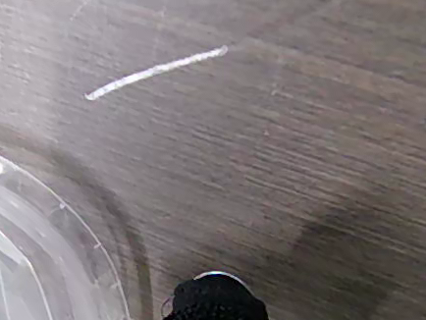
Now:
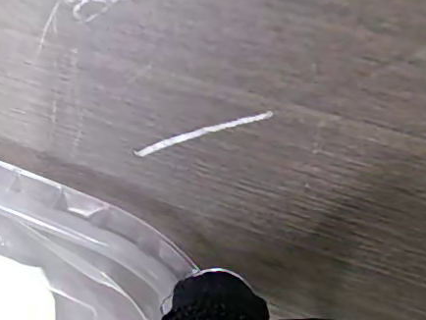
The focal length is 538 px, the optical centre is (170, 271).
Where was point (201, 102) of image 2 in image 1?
[152, 36]
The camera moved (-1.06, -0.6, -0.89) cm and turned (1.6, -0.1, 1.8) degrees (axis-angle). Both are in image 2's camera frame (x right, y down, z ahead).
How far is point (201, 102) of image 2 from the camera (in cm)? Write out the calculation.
Same point in image 1: (152, 36)
Lens distortion: small
Without the rotation = (152, 36) rotated by (-1.6, 0.1, -1.8) degrees = (146, 54)
Parallax in x = 146 − 201 = -55 px
Pixels from centre = 146 − 170 = -24 px
Depth = (focal length × move right − pixels from centre × move ahead) ÷ parallax = (538 × (-1.06) − (-24) × (-0.89)) ÷ (-55) = (-570.28 − 21.36) ÷ (-55) = -591.64 ÷ (-55) = 10.8 cm
